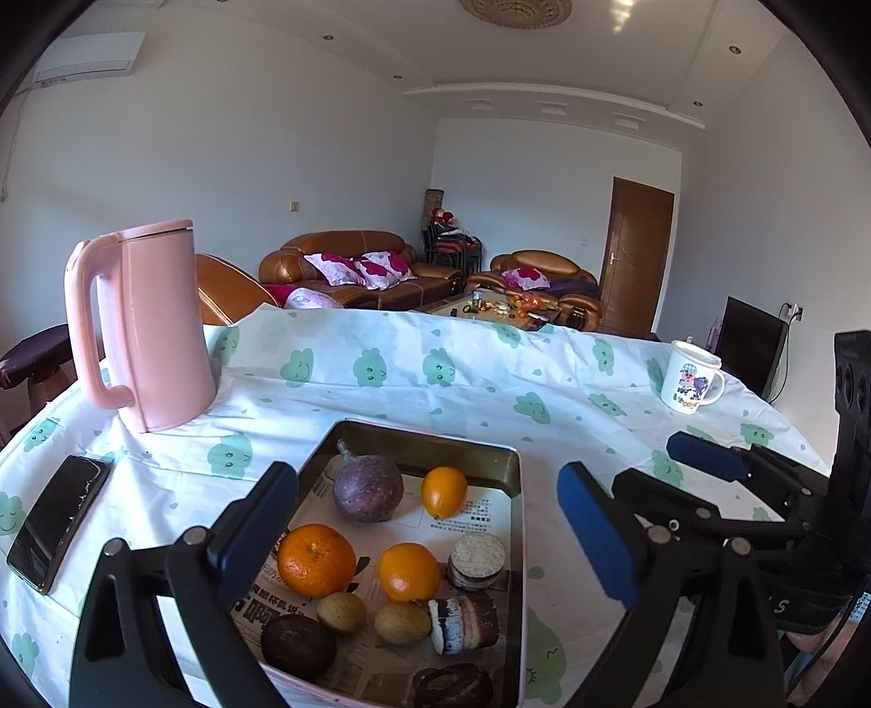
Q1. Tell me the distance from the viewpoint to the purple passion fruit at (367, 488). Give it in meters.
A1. approximately 0.204 meters

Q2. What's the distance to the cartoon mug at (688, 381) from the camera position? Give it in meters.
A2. approximately 0.398 meters

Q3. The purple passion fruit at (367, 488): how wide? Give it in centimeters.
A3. approximately 4.7 centimeters

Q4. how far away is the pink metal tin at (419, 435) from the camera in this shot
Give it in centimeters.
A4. approximately 25.9 centimeters

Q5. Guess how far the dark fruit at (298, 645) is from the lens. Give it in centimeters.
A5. approximately 11.2 centimeters

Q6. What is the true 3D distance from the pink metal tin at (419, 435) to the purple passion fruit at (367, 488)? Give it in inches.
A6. approximately 2.7 inches

